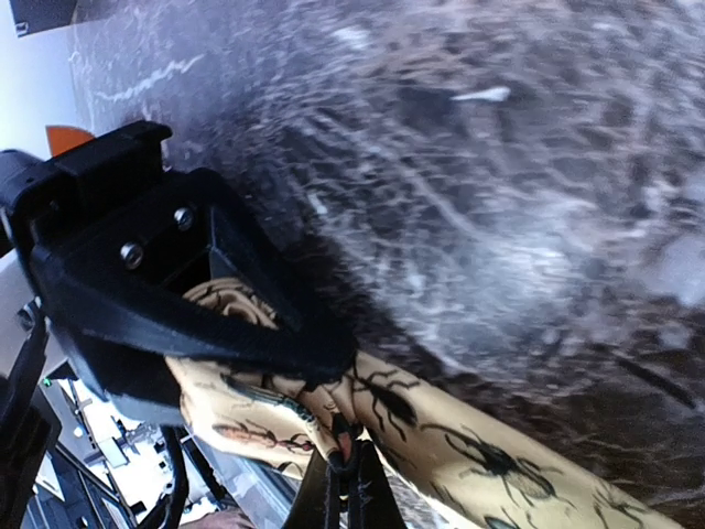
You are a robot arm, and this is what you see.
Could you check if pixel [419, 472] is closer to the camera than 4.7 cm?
No
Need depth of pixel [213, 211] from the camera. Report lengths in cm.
11
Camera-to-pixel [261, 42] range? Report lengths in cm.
8
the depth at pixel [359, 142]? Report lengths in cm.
7
